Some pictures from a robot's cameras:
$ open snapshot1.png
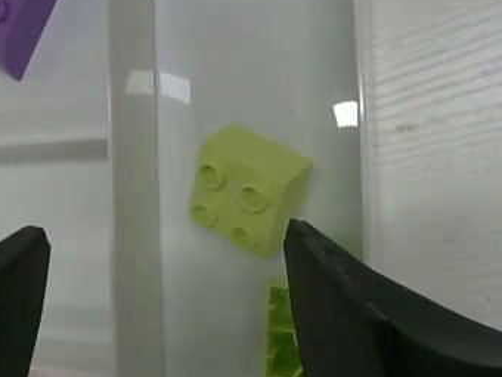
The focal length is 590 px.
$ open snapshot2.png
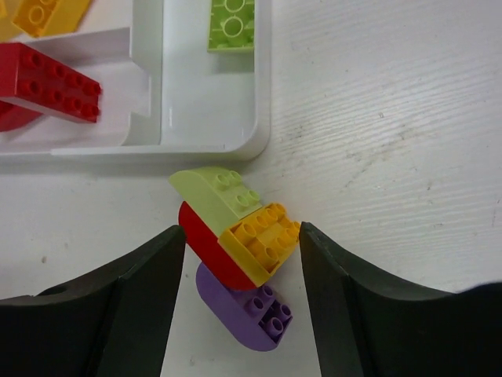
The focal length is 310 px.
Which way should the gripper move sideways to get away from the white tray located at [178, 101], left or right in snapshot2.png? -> right
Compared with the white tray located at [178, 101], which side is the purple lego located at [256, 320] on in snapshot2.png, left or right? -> right
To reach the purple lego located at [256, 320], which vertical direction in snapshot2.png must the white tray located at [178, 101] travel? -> down
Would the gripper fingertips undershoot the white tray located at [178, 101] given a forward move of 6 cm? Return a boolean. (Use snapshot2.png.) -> true
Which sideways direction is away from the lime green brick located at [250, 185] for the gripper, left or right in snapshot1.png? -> left
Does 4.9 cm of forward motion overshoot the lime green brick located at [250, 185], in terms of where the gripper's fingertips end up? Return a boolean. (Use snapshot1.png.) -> true
